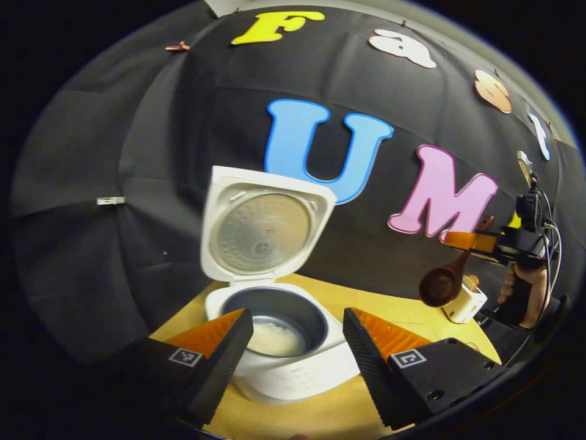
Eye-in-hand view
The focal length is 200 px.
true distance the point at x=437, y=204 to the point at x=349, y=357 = 506 mm
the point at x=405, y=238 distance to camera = 530 mm
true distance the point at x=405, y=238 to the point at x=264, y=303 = 458 mm
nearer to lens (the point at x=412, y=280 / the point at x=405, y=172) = The point at x=405, y=172
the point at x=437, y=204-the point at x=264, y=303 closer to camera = The point at x=264, y=303
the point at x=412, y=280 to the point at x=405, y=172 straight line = 456 mm
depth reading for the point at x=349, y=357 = 201 mm
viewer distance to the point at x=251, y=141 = 485 mm
